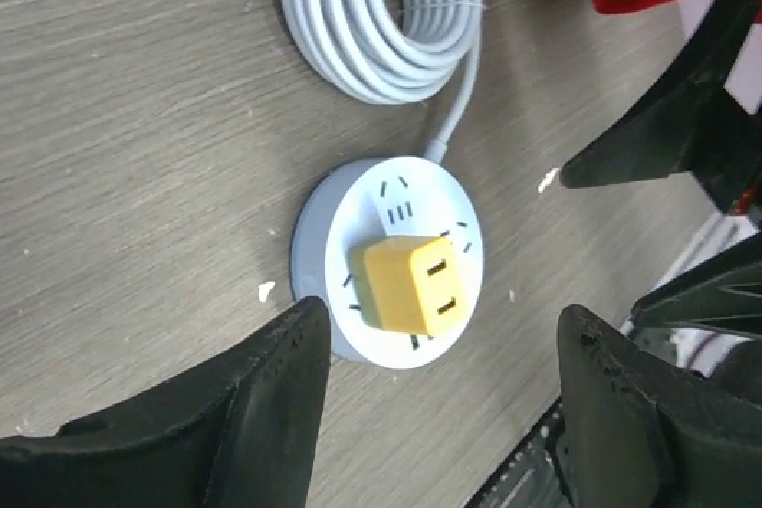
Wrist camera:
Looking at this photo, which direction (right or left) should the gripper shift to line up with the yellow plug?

left

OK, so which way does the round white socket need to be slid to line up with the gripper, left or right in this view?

right

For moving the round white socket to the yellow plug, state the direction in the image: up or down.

down

